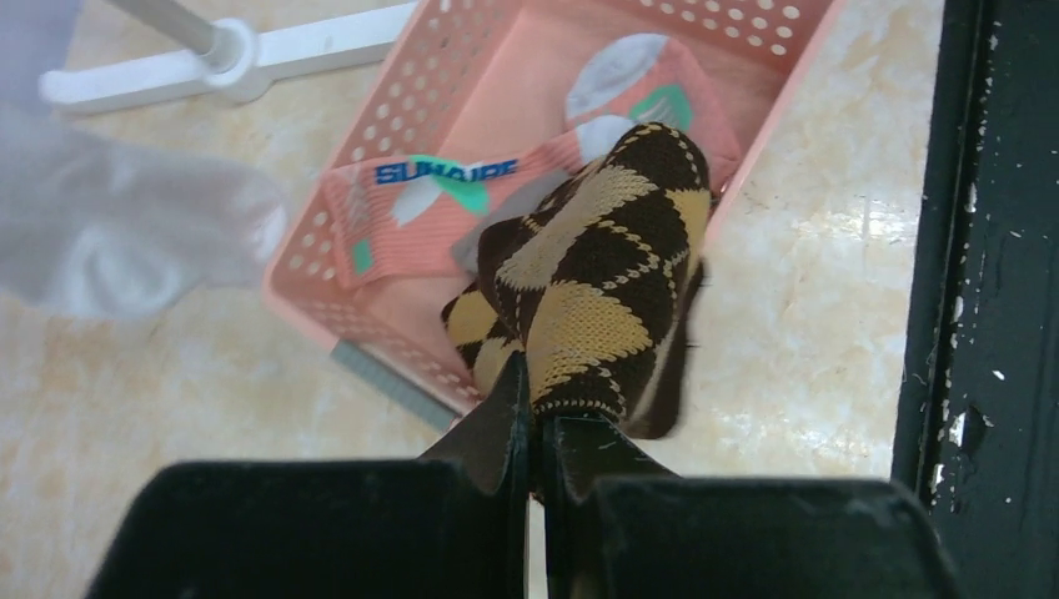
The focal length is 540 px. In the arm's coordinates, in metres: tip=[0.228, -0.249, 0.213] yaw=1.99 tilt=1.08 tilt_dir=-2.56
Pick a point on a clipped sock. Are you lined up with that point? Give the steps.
Clipped sock: at (645, 84)
Going straight down, the gripper lands at: (626, 389)
Offset right in the image ≈ 0.020 m
Offset up in the image ≈ 0.184 m
Image right, in the arm's axes = (cos(yaw), sin(yaw)) = (cos(1.99), sin(1.99)) = (-0.407, 0.913)
Image up, in the arm's axes = (-sin(yaw), cos(yaw)) = (-0.913, -0.407)
Move = offset right × image right + offset up × image up = 0.020 × (-0.407, 0.913) + 0.184 × (-0.913, -0.407) = (-0.176, -0.057) m
Goal = tip + move = (0.228, -0.249) + (-0.176, -0.057) = (0.052, -0.306) m
Distance to move = √((-0.176)² + (-0.057)²) = 0.185 m
Lined up (within 0.02 m)? 0.185 ≥ 0.02, so no
